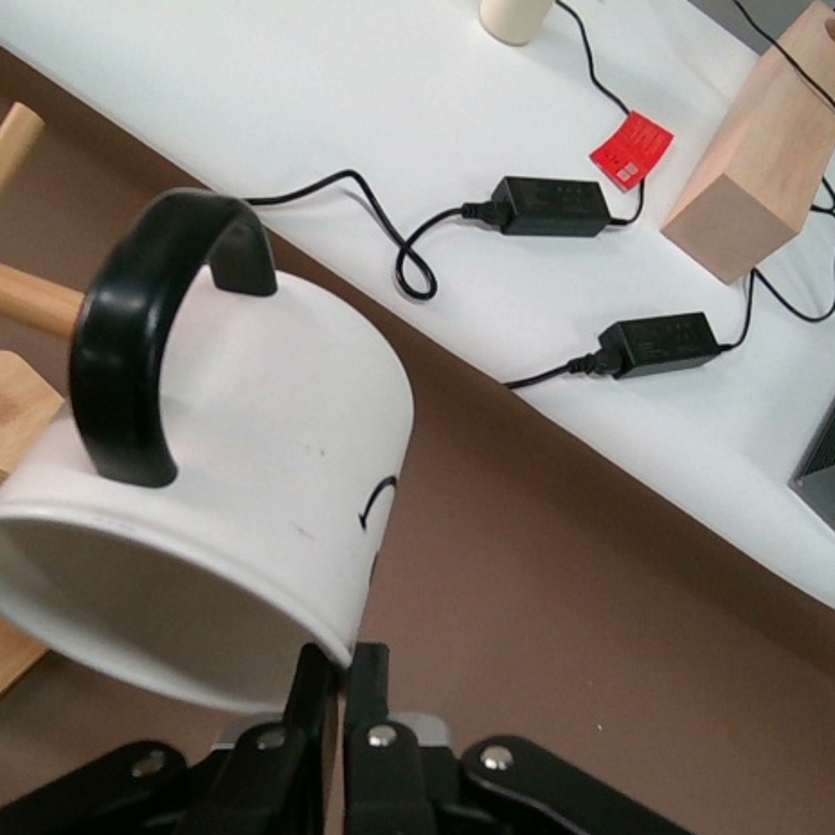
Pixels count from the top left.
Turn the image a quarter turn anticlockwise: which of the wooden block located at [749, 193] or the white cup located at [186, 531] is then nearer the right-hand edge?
the white cup
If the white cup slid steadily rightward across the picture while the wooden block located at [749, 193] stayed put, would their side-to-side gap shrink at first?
yes
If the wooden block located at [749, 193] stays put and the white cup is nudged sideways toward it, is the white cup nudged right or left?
right
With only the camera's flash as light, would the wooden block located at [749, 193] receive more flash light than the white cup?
no
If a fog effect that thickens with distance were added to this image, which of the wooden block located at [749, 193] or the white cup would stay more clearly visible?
the white cup
